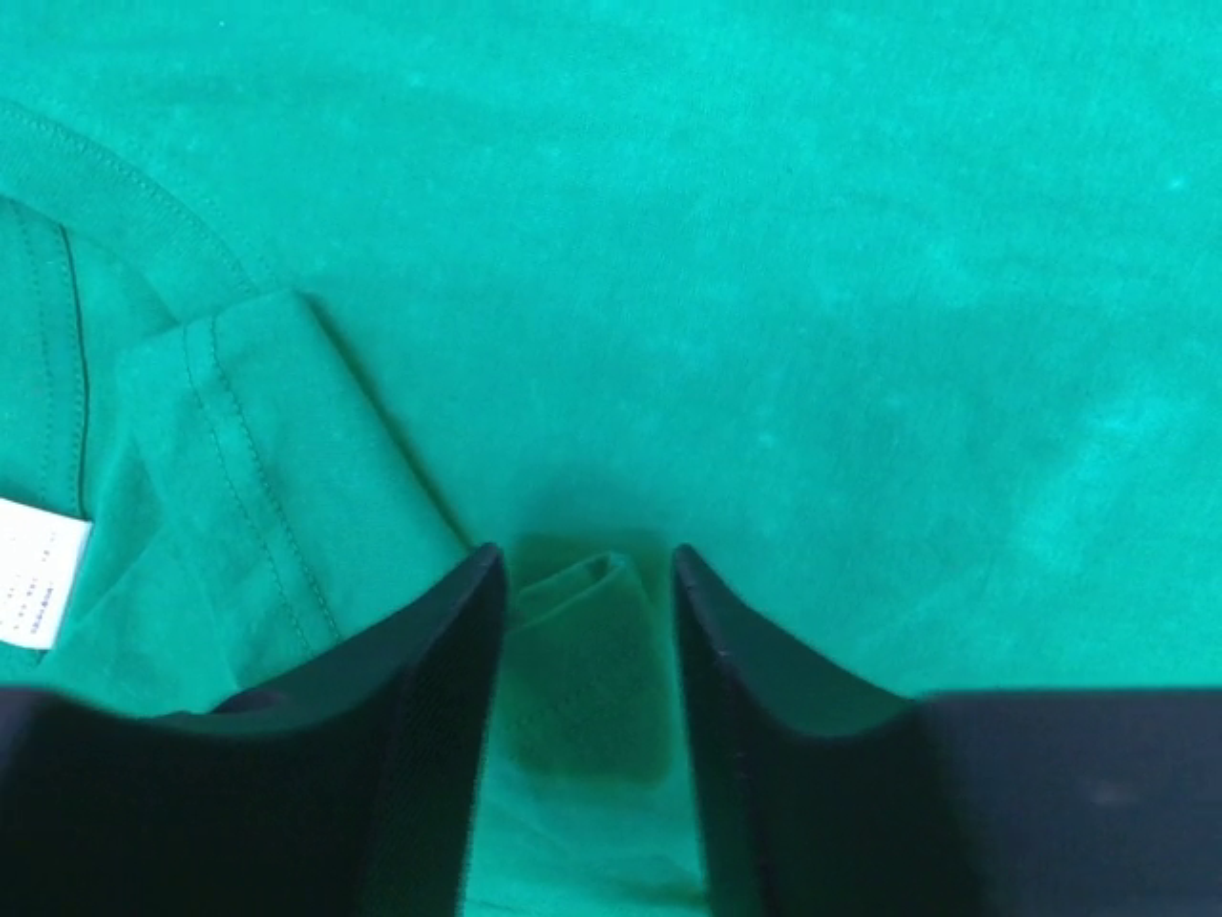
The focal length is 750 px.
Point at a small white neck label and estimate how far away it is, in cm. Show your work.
Location: (41, 543)
Endpoints: (11, 642), (45, 513)
Size in pixels = sqrt((45 - 11)**2 + (642 - 513)**2) = 133 px
True size ~ 3.1 cm
Distance from the camera = focal length * true size / size in pixels = 750 * 3.1 / 133 = 17.5 cm
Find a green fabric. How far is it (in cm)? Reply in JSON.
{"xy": [829, 295], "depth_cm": 15.1}
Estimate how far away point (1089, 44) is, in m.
0.14
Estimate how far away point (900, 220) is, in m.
0.15
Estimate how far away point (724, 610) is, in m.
0.11
